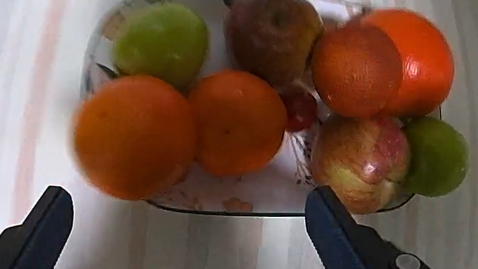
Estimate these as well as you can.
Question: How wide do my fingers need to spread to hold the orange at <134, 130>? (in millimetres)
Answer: The orange at <134, 130>: about 61 millimeters.

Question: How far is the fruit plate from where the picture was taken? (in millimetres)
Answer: 226 millimeters, roughly.

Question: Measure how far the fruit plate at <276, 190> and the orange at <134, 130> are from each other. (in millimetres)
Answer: approx 117 millimeters

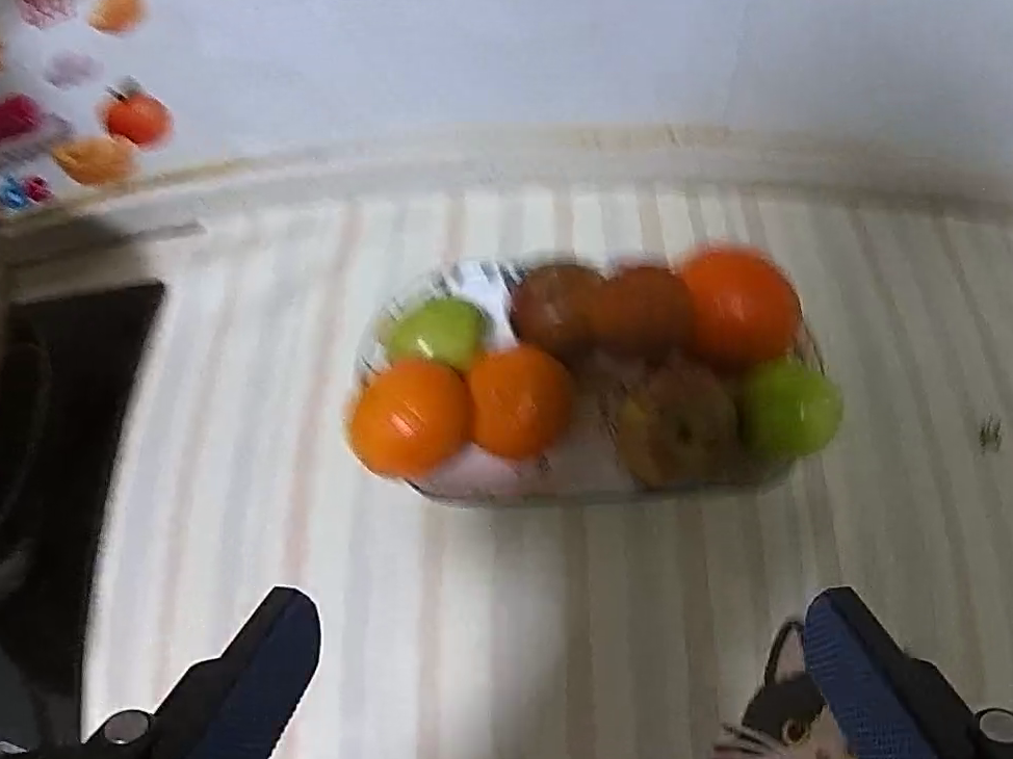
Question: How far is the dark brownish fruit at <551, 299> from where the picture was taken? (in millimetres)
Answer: 344 millimeters, roughly.

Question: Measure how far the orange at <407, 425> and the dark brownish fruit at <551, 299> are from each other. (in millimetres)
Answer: approx 106 millimeters

